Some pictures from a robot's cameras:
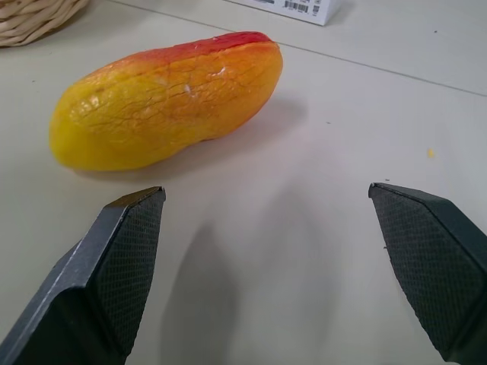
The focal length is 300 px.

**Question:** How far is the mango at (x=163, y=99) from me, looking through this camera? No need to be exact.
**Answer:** 12 cm

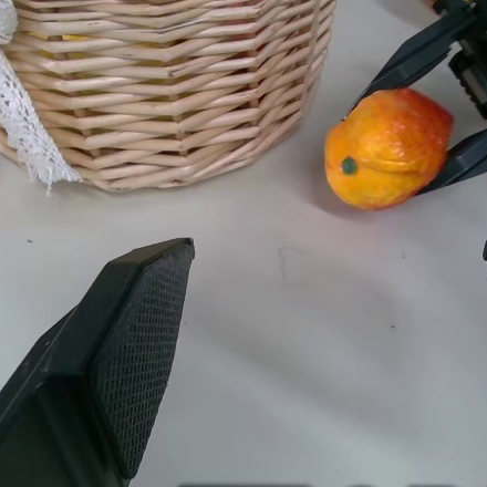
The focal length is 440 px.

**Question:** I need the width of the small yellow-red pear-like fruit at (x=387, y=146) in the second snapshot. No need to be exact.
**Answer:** 5 cm

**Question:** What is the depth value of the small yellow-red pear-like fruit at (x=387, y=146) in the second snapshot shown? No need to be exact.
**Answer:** 17 cm

